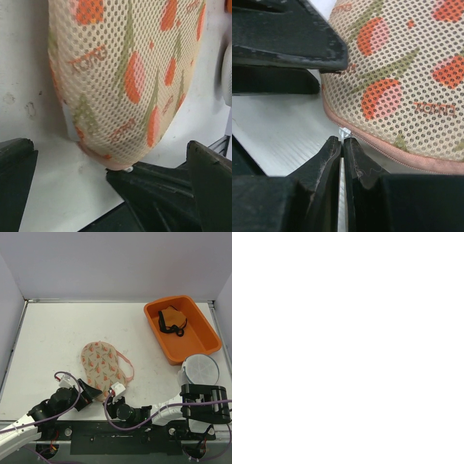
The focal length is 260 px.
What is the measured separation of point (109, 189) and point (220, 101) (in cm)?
42.5

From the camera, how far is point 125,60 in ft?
0.443

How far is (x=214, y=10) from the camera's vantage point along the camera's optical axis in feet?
1.309

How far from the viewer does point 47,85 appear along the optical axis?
0.156 m

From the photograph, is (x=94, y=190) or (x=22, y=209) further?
(x=94, y=190)

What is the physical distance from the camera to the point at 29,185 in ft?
0.458

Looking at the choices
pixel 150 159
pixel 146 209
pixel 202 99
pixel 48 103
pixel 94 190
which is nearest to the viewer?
pixel 48 103

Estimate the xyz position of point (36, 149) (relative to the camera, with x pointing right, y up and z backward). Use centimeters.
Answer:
(-4.9, -2.1, -16.0)

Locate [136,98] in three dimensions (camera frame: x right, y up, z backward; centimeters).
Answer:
(1.2, 1.1, -15.4)

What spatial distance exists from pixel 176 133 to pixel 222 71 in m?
0.194

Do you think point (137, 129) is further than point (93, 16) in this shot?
Yes

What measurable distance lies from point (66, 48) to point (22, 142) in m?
0.056

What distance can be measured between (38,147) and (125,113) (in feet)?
0.193

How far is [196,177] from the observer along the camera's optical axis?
0.424ft

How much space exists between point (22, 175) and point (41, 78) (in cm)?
5.6

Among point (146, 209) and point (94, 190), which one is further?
point (94, 190)

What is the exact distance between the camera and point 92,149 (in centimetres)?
15.5

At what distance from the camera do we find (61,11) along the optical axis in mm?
104

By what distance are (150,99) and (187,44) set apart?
6.5 centimetres

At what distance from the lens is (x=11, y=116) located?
0.139 meters

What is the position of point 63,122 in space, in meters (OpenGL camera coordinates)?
(-0.036, -0.005, -0.175)

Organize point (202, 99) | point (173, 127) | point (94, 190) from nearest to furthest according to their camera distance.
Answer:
point (94, 190)
point (173, 127)
point (202, 99)

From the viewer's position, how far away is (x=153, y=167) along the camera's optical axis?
19.4 cm
